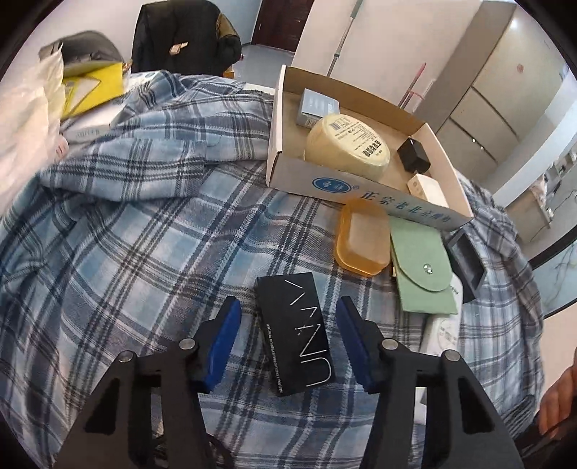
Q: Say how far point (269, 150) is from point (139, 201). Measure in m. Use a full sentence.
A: A straight line from point (269, 150) to point (139, 201) would be 0.112m long.
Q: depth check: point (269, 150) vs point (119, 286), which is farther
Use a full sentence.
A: Of the pair point (269, 150) and point (119, 286), the one farther out is point (269, 150).
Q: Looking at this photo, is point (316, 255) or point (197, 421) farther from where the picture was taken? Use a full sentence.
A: From the camera's viewpoint, the farther of point (316, 255) and point (197, 421) is point (316, 255).
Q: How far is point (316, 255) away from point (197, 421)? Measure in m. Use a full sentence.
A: The distance separating point (316, 255) and point (197, 421) is roughly 0.129m.
